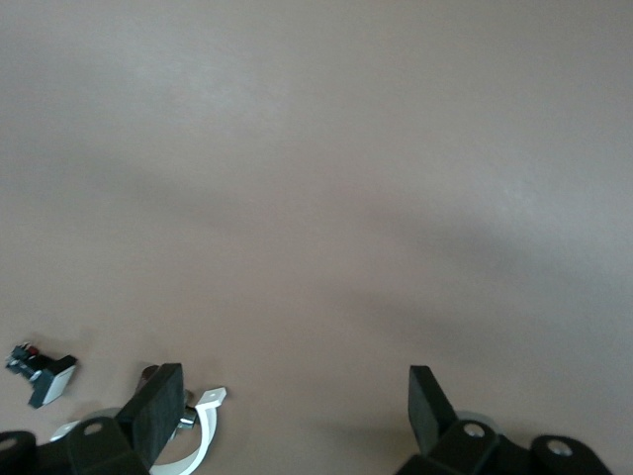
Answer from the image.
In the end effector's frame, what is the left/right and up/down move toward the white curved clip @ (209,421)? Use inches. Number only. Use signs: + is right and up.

[-4.2, -5.9]

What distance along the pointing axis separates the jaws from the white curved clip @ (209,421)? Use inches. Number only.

9.0

